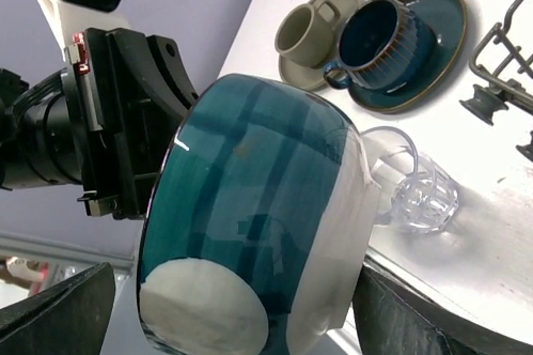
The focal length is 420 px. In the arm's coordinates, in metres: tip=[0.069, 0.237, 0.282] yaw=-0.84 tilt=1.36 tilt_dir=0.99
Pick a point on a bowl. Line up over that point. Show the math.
Bowl: at (253, 220)
Going straight down, the gripper lands at: (526, 330)
Offset right in the image ≈ 0.037 m, ignoring height (the point only appears left of the landing spot because of the viewpoint)
Offset up in the image ≈ 0.004 m
Image right, in the arm's axes = (cos(yaw), sin(yaw)) = (cos(-0.84), sin(-0.84)) = (0.667, -0.745)
Image up, in the arm's axes = (-sin(yaw), cos(yaw)) = (0.745, 0.667)
Move = offset right × image right + offset up × image up = 0.037 × (0.667, -0.745) + 0.004 × (0.745, 0.667) = (0.028, -0.025) m
Target = tip + move = (0.069, 0.237) + (0.028, -0.025) = (0.097, 0.212) m
Length of the move = √(0.028² + (-0.025)²) = 0.038 m
Lined up to begin with (within 0.02 m)? 0.038 ≥ 0.02, so no
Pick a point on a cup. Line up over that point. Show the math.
Cup: at (419, 188)
Going straight down, the gripper lands at: (526, 330)
Offset right in the image ≈ -0.063 m
Offset up in the image ≈ 0.137 m
Image right, in the arm's axes = (cos(yaw), sin(yaw)) = (cos(-0.84), sin(-0.84)) = (0.667, -0.745)
Image up, in the arm's axes = (-sin(yaw), cos(yaw)) = (0.745, 0.667)
Move = offset right × image right + offset up × image up = -0.063 × (0.667, -0.745) + 0.137 × (0.745, 0.667) = (0.060, 0.138) m
Target = tip + move = (0.069, 0.237) + (0.060, 0.138) = (0.129, 0.375) m
Length of the move = √(0.060² + 0.138²) = 0.150 m
Lined up to begin with (within 0.02 m)? 0.150 ≥ 0.02, so no
